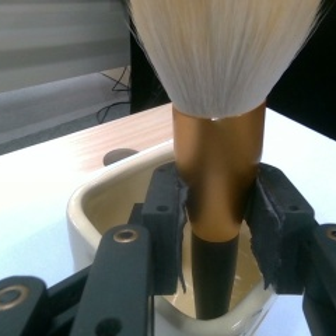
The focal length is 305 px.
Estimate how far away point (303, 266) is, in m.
0.076
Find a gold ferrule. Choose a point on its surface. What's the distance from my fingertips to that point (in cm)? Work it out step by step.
Where the fingertips would meet: at (212, 188), depth ≈ 11.4 cm
Gold ferrule: at (219, 168), depth ≈ 8.4 cm
Forward = object depth − fingertip depth = 8.4 − 11.4 = -3.0 cm
Right of the fingertips ≈ -0.1 cm
Down from the fingertips ≈ -0.7 cm
Total distance = √(forward² + right² + down²) = √((-3.0)² + (-0.1)² + (-0.7)²) = 3.1 cm
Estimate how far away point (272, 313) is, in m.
0.208
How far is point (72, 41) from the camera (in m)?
1.365
